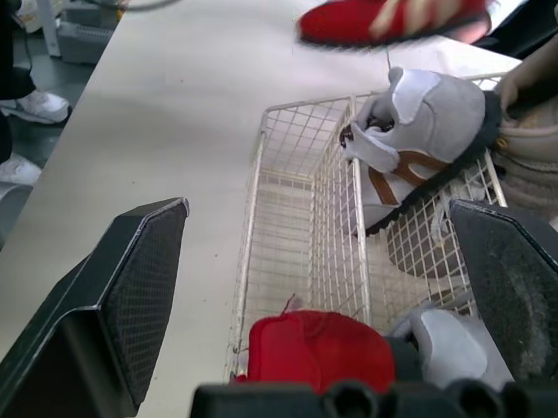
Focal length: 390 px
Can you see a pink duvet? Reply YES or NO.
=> NO
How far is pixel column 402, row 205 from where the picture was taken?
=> 29.2 cm
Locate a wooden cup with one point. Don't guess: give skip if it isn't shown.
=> skip
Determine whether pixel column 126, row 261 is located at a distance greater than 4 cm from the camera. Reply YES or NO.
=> YES
